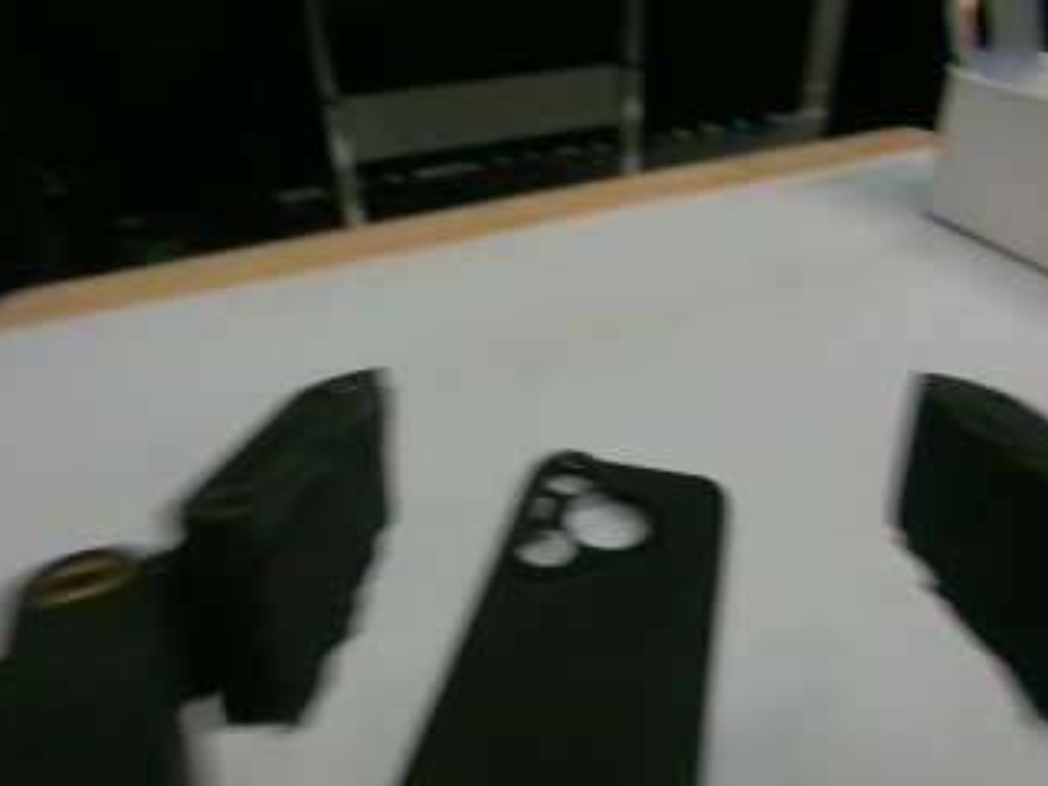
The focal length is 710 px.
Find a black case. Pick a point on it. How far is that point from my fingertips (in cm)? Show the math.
Where the fingertips would meet: pixel (644, 434), depth ≈ 11.2 cm
Black case: pixel (591, 640), depth ≈ 21.3 cm
Ahead = object depth − fingertip depth = 21.3 − 11.2 = 10.1 cm
Right of the fingertips ≈ -0.6 cm
Down from the fingertips ≈ 6.8 cm
Straight-line distance = √(ahead² + right² + down²) = √(10.1² + (-0.6)² + 6.8²) = 12.2 cm
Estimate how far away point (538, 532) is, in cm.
25.6
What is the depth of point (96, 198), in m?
1.739
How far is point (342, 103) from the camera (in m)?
1.588
